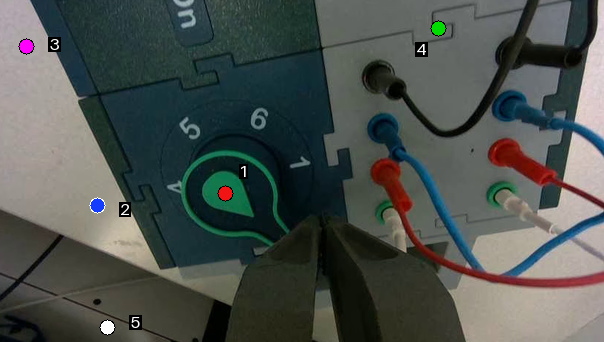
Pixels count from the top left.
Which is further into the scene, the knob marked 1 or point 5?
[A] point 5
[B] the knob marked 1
A
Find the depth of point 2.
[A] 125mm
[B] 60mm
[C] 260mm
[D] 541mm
C
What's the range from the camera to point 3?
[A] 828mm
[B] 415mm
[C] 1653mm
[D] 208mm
D
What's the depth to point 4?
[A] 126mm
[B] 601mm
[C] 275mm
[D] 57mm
A
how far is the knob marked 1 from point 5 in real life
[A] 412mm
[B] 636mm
A
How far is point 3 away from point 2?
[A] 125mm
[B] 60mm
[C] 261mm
A
